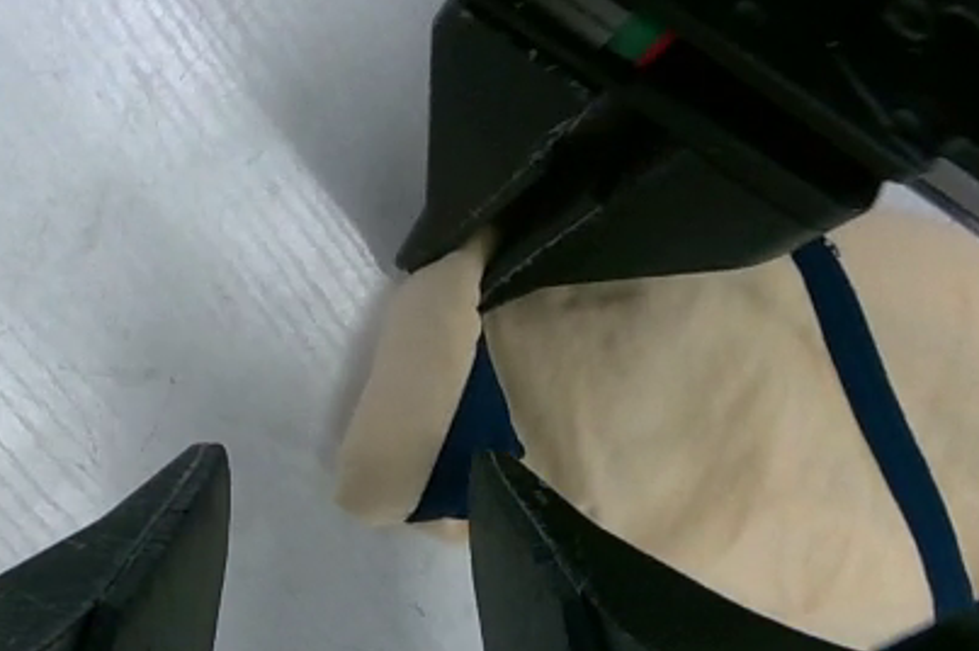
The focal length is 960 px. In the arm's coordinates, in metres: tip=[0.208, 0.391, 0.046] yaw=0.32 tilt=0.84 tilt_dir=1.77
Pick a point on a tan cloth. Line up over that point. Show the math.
Tan cloth: at (681, 406)
Going straight down, the gripper lands at: (304, 417)
Offset right in the image ≈ 0.079 m
Offset up in the image ≈ 0.002 m
Image right, in the arm's axes = (cos(yaw), sin(yaw)) = (cos(0.32), sin(0.32)) = (0.949, 0.315)
Image up, in the arm's axes = (-sin(yaw), cos(yaw)) = (-0.315, 0.949)
Move = offset right × image right + offset up × image up = 0.079 × (0.949, 0.315) + 0.002 × (-0.315, 0.949) = (0.074, 0.027) m
New position = tip + move = (0.208, 0.391) + (0.074, 0.027) = (0.282, 0.418) m
Distance to move = √(0.074² + 0.027²) = 0.079 m
Lined up before the move (within 0.02 m)? 0.079 ≥ 0.02, so no
